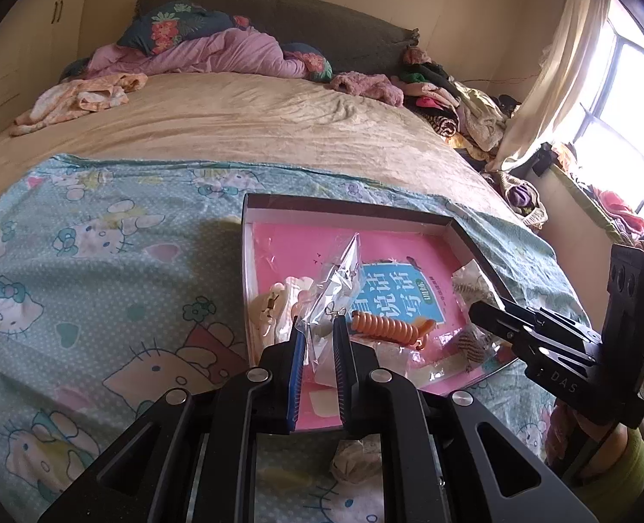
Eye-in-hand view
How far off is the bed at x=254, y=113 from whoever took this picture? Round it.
56 centimeters
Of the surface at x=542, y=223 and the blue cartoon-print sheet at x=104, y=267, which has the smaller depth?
The blue cartoon-print sheet at x=104, y=267
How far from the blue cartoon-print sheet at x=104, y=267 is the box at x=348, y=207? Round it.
27 centimeters
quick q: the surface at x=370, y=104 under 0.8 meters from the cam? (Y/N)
N
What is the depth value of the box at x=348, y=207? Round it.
30 centimeters
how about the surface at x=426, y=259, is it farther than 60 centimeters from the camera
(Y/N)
N
